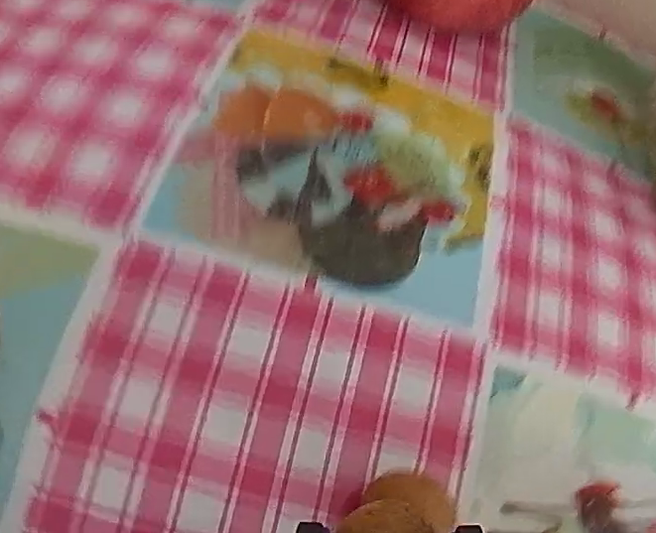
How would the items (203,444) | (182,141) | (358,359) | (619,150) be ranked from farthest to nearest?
1. (619,150)
2. (182,141)
3. (358,359)
4. (203,444)

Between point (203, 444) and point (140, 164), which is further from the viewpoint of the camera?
point (140, 164)

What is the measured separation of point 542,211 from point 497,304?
5.3 centimetres

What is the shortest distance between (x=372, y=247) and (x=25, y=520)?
0.137 meters

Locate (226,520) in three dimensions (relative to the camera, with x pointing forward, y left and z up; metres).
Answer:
(0.152, 0.028, -0.067)

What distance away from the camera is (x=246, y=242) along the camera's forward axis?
0.194 m

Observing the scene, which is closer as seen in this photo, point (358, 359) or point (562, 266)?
point (358, 359)

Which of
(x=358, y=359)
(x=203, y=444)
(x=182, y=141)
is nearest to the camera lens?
(x=203, y=444)

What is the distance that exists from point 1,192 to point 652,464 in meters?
0.247

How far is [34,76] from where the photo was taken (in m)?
0.210

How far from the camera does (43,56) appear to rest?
0.217 meters

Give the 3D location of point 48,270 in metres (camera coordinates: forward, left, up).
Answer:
(0.176, 0.087, 0.002)

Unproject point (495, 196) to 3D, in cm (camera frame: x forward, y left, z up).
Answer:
(23.1, -6.4, 2.9)

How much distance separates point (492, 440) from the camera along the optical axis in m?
0.181

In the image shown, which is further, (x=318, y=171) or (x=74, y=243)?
(x=318, y=171)

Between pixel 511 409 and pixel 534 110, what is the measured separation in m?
0.156

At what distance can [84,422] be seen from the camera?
15.7cm

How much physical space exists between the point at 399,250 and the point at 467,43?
14.6cm

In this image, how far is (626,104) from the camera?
30.4cm

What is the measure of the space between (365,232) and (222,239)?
4.8 cm

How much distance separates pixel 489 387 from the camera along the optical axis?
0.619 feet

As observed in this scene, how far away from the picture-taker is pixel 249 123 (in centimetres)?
21.9

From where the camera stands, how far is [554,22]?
32.5cm
